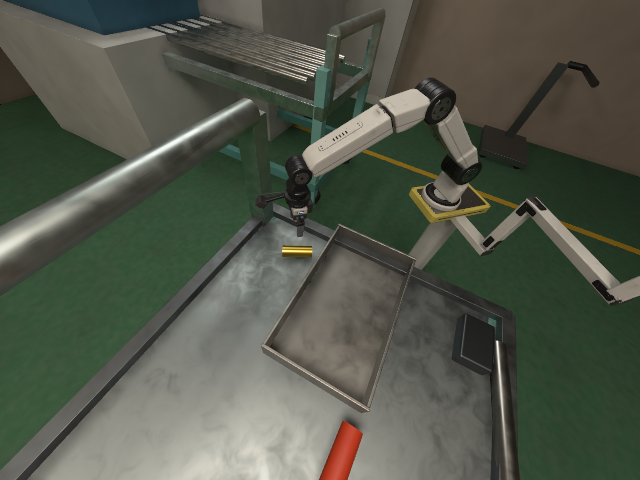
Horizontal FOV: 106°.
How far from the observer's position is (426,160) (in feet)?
9.599

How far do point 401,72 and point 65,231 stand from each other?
173.99 inches

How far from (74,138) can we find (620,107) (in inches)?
241.66

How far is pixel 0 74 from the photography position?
8.698ft

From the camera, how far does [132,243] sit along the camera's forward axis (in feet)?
5.964

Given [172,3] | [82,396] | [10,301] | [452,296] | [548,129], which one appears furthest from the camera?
[548,129]

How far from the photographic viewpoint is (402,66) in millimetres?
3573

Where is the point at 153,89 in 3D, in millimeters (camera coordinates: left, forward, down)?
(1266, 1842, -1144)

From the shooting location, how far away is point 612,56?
2654mm

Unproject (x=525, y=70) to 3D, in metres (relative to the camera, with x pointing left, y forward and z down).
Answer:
(-2.568, 3.027, -2.118)

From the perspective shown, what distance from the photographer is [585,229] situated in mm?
2445

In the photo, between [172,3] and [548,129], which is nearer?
[172,3]

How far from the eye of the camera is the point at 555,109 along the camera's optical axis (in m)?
3.141

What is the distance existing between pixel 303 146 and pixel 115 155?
190.6 cm

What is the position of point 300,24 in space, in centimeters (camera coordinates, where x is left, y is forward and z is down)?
(19.6, 243.0, -216.1)

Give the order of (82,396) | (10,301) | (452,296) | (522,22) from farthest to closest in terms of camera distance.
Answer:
(522,22)
(10,301)
(452,296)
(82,396)

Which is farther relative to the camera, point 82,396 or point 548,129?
point 548,129

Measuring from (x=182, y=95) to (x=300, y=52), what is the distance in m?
1.066

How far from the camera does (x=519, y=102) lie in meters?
3.254

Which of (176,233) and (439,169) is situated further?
(439,169)

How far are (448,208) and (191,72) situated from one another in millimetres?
2019

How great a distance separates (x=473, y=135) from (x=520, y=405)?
3.343 meters

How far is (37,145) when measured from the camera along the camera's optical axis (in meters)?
2.379
